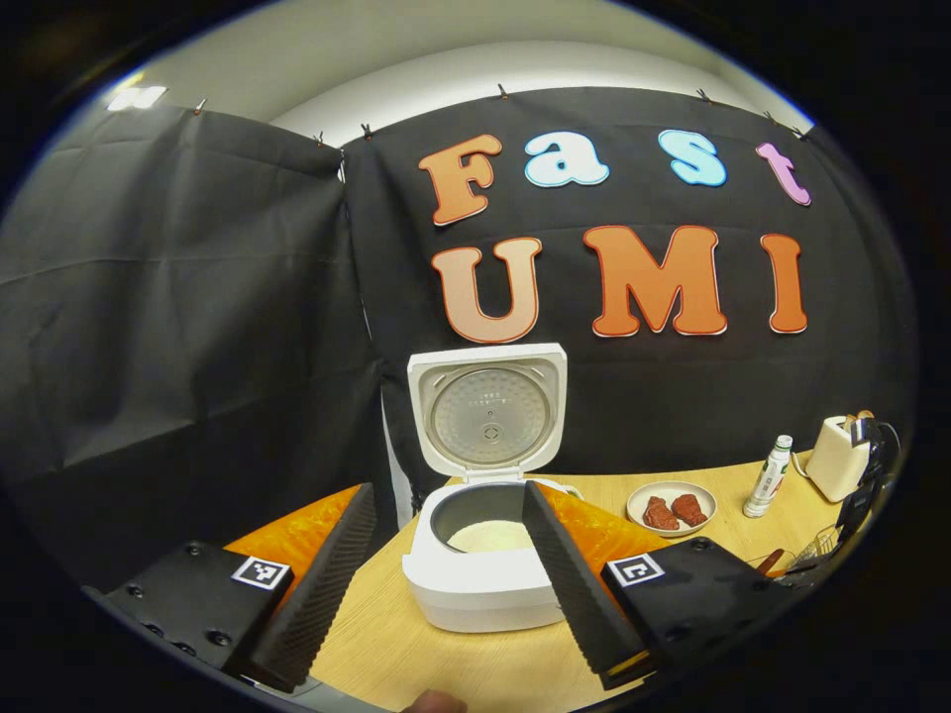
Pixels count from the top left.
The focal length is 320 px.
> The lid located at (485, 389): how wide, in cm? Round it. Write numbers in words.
Twenty-three centimetres
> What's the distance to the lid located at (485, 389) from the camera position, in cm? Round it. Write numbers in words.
Forty-six centimetres
